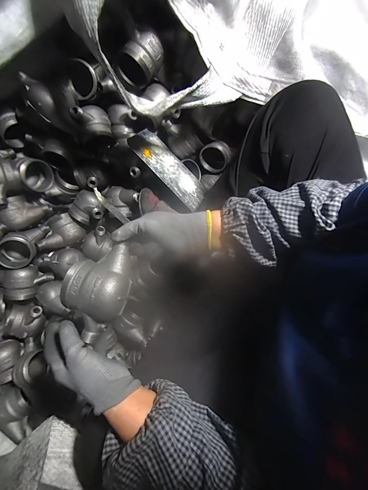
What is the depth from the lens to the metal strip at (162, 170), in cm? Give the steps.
Edge pixels: (136, 134), (201, 203)
Actual size across the line of sight ≈ 23.9 cm
Apparent size = √((201 − 136)² + (203 − 134)²) = 95 px
Focal length ≈ 240 px
Distance = focal length × actual size ÷ apparent size = 240 × 23.9 ÷ 95 = 60.4 cm
